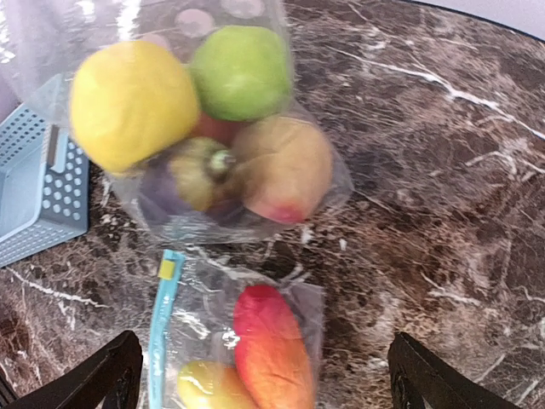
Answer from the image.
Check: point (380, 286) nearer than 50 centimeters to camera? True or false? True
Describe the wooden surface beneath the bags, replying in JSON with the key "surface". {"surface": "It isn't wooden; it looks like brown marble with white veins and speckles."}
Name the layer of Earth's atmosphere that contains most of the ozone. The stratosphere
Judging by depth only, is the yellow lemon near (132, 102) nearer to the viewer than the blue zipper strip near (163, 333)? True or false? True
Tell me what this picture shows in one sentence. Two clear plastic bags holding colourful round, fruit-like items sit on a brown marbled surface, with a light blue basket at the left and dark gripper tips at the bottom.
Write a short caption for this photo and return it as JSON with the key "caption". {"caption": "Clear bags of colourful fruit-like items on a marbled brown surface"}
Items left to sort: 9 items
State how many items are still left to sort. There are 9 items left to sort.
